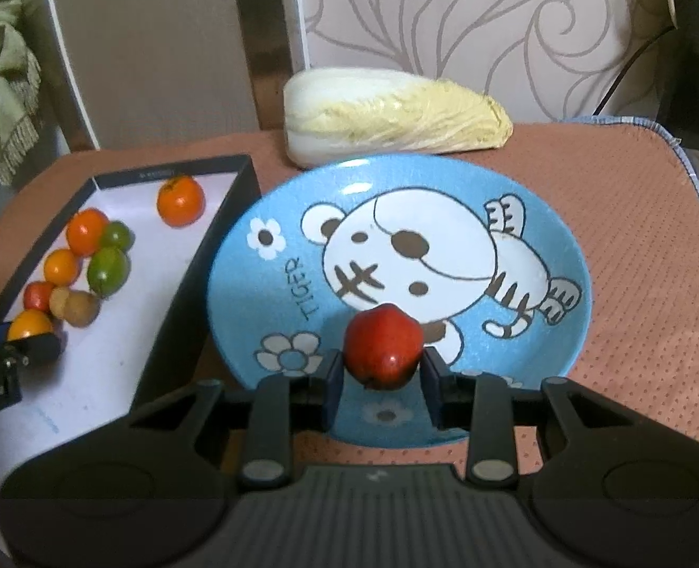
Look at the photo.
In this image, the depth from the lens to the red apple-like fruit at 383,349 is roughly 5 inches.
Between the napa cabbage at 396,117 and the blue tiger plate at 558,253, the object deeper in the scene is the napa cabbage.
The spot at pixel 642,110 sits 15 inches from the camera.
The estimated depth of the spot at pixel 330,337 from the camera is 8 inches.
